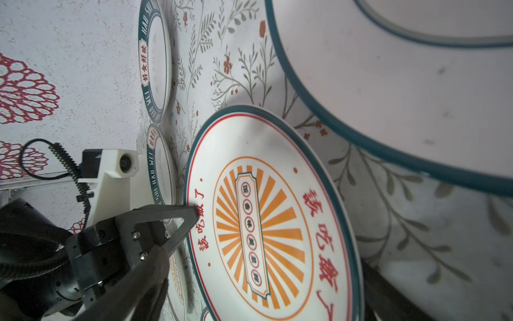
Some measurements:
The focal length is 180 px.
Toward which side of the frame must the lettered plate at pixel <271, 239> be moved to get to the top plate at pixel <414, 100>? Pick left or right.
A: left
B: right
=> B
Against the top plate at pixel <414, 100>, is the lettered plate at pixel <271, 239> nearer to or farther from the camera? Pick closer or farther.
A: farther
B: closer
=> A
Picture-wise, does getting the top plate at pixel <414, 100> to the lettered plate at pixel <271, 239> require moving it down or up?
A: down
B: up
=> A
